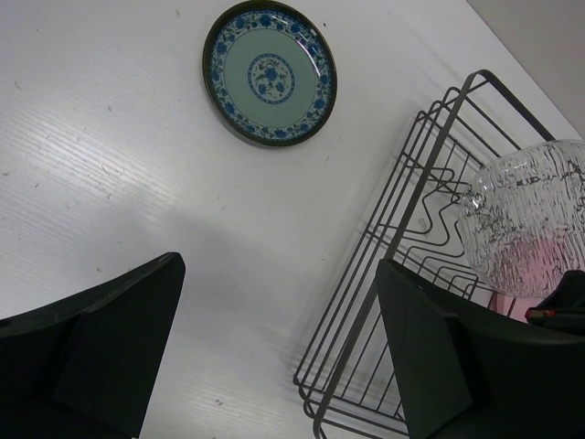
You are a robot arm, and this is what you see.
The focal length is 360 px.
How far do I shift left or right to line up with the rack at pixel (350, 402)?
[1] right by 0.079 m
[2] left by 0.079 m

1

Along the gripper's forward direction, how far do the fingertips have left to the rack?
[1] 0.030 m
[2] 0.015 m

1

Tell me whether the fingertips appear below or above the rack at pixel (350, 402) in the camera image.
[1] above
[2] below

1

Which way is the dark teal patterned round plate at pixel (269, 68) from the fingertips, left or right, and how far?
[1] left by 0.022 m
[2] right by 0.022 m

1

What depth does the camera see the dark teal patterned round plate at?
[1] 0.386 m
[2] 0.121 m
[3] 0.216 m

1

